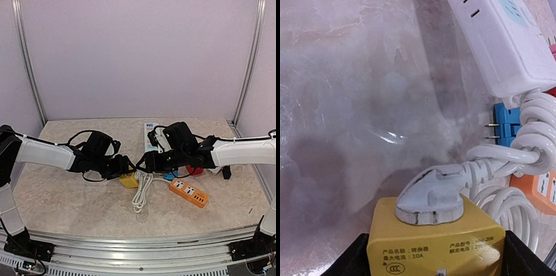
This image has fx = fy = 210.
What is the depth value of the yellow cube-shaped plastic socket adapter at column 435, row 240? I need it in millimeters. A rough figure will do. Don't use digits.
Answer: Seventy-eight millimetres
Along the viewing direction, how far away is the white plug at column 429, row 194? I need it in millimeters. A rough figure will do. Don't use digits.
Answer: Ninety-three millimetres
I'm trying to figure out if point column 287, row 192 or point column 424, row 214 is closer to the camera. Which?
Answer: Point column 424, row 214
